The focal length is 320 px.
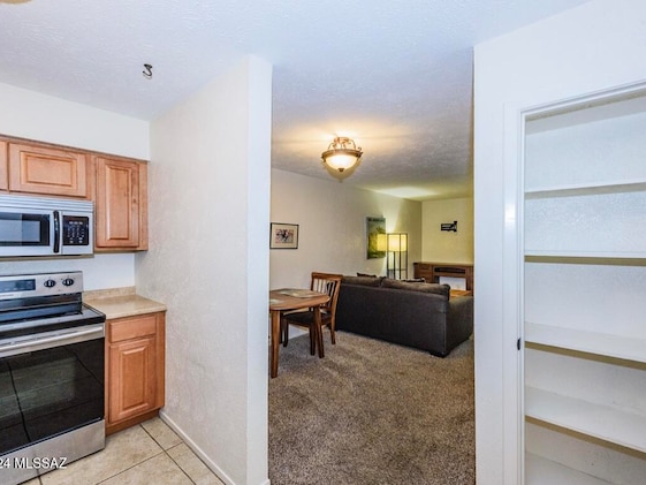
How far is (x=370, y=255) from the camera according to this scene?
6118 millimetres

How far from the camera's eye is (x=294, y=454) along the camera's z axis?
2035mm

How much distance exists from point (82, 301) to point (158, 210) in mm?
862

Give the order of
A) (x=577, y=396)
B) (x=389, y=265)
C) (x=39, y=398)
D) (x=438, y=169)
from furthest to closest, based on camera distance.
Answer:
(x=389, y=265) → (x=438, y=169) → (x=39, y=398) → (x=577, y=396)

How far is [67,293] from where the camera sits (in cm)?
220

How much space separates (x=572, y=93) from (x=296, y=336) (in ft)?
13.3

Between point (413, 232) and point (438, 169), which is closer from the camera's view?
point (438, 169)

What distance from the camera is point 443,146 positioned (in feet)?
10.7

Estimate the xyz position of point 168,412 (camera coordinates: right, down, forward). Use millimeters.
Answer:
(-1108, 1231, 2363)

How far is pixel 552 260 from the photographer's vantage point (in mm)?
1563

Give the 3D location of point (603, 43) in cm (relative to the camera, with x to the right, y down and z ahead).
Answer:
(104, -74, 114)

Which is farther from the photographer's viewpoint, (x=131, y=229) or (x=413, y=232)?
(x=413, y=232)

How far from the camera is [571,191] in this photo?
1.37m

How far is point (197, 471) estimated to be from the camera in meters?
1.91

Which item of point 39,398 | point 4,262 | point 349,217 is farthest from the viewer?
point 349,217

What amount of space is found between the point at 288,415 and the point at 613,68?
2.74m

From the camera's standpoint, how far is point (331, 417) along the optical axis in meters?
2.44

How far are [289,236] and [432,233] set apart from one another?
4.31 m

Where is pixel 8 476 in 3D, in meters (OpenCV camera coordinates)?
(-1.68, 1.25, 1.79)

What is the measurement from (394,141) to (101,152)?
2448 millimetres

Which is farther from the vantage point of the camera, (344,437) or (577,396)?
(344,437)

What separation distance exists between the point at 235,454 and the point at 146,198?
6.47ft

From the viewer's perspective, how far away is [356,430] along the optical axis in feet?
7.47
